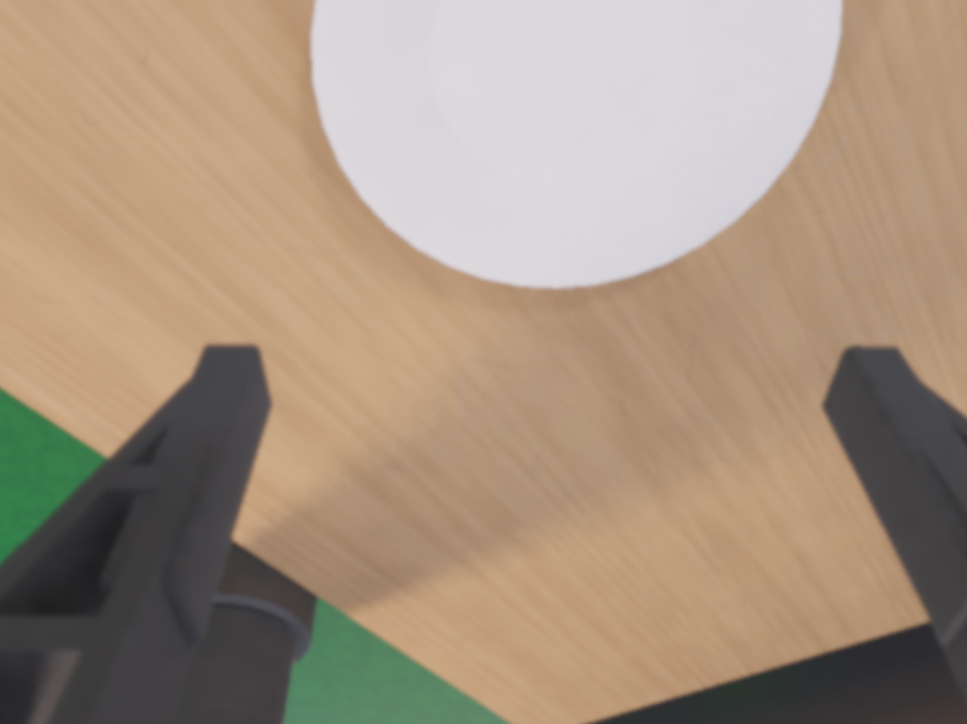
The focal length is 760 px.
Determine the axial distance between the fingertips and the plate at <577, 23>. Tell me briefly.
About 16.0cm.

Along the line the hand is pointing, how far ahead of the fingertips does the spot at pixel <558, 140> lie? Tell me briefly.
About 16.1cm along the axis.

Are the gripper and the plate at <577, 23> aligned to within 4cm? True or false?
true

Verify: TCP axis passes within 2cm of the spot at pixel <558, 140>. True or false?
false

